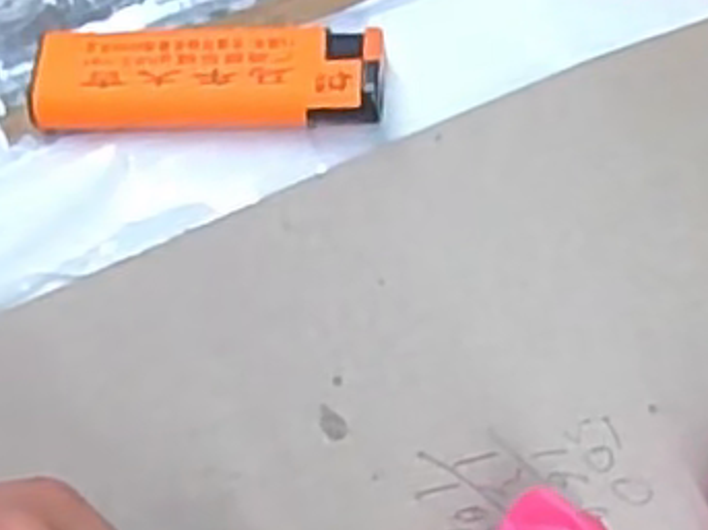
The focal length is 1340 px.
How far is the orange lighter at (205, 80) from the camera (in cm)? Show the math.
Edges: (30, 82), (383, 75)
Actual size: about 8.2 cm
Size in pixels = sqrt((383 - 30)^2 + (82 - 75)^2) = 353 px
Depth = focal length * actual size / size in pixels = 1340 * 8.2 / 353 = 31.1 cm
